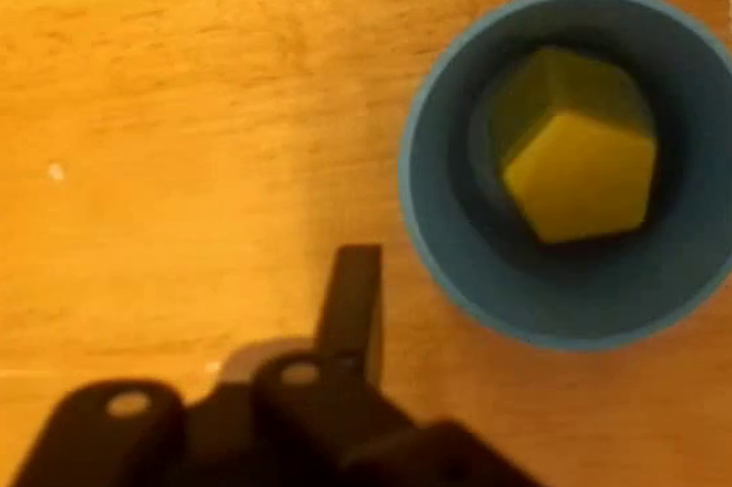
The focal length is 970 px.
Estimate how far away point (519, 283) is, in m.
0.227
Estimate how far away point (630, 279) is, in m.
0.227
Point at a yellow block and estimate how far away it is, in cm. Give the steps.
Position in the image: (571, 114)
Opposite edges: (560, 49), (588, 236)
Span in pixels = √((588 - 560)² + (236 - 49)²) = 189 px
Physical span ≈ 4.7 cm
Distance from the camera = focal length × physical span / span in pixels = 970 × 4.7 / 189 = 24.1 cm
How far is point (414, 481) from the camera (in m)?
0.090
